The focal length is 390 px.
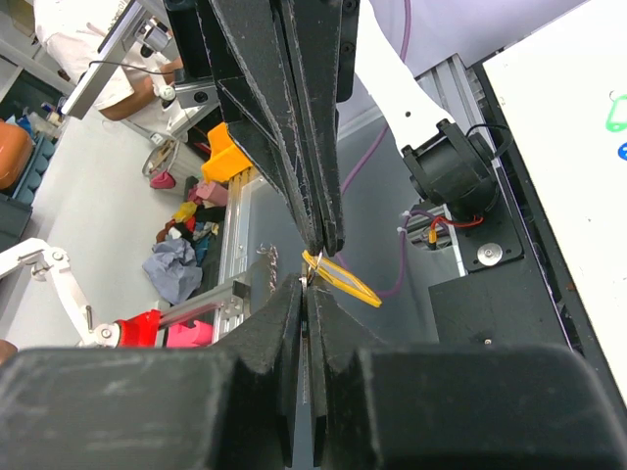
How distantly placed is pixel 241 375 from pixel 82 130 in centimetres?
285.5

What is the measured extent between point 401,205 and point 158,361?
591 millimetres

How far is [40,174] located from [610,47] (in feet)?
8.16

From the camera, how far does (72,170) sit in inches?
88.72

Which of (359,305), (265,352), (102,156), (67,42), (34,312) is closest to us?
(265,352)

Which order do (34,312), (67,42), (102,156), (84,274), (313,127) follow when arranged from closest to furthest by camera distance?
(313,127)
(67,42)
(34,312)
(84,274)
(102,156)

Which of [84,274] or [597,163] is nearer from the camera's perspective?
[597,163]

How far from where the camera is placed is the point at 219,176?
964mm

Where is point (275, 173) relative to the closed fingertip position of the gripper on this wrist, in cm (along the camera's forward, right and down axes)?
(0.6, -1.1, -4.3)

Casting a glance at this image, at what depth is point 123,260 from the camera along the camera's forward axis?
2.28 metres

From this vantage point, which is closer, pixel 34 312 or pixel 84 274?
pixel 34 312

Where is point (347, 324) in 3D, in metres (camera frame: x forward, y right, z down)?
(0.093, 0.009, 0.022)

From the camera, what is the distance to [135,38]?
75.7 centimetres

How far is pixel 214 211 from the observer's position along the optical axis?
2.57m

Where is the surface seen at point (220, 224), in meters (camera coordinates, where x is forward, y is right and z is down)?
(2.508, -0.588, -0.058)

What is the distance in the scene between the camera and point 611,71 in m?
0.47

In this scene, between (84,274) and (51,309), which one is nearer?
(51,309)

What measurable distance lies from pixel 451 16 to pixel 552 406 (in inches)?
27.42

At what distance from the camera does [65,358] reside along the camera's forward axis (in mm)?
33

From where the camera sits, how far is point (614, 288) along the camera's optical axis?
14.99 inches

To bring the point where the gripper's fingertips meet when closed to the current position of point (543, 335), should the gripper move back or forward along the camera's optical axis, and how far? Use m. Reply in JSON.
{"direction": "forward", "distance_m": 0.253}

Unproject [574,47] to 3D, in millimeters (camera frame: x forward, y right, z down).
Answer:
(516, 356, -252)

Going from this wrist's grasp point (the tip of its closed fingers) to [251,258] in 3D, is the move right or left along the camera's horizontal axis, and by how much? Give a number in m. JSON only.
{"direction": "left", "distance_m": 0.121}

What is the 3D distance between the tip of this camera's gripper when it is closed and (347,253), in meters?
0.49

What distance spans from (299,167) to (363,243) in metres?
0.51

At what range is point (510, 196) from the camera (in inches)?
19.24

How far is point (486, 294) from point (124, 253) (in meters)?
2.27
